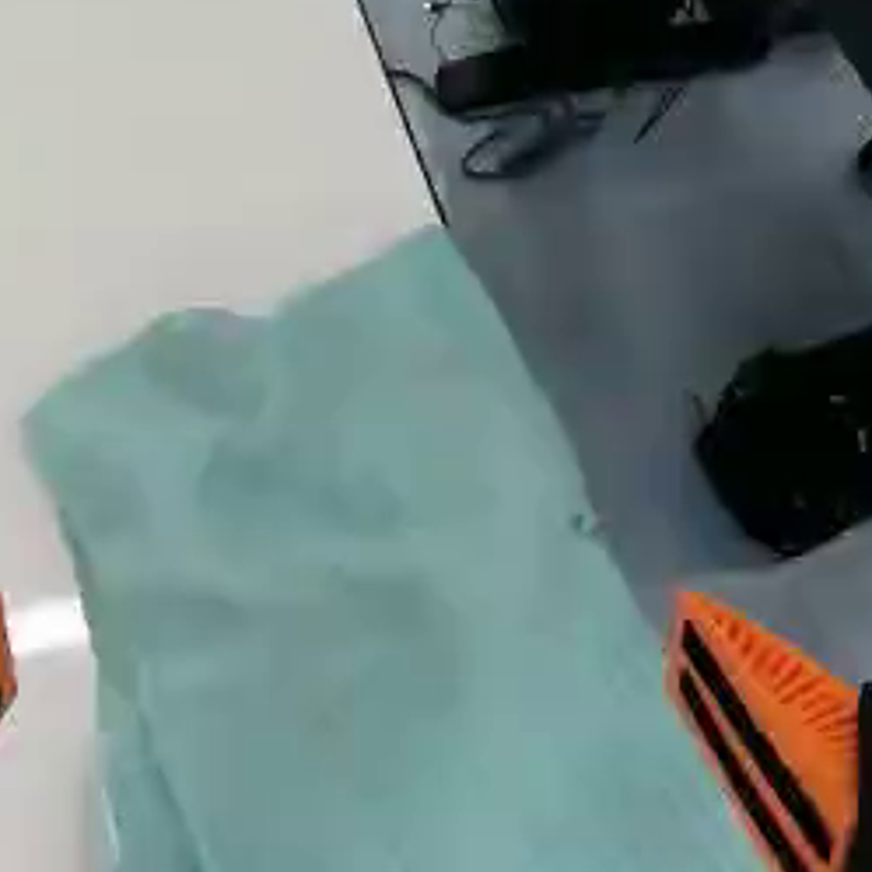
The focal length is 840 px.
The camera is eleven inches above the table.
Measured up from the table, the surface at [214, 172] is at zero inches.
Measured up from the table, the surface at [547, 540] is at one inch.
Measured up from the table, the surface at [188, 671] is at one inch.
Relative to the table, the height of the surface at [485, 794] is one inch.
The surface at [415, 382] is one inch above the table.
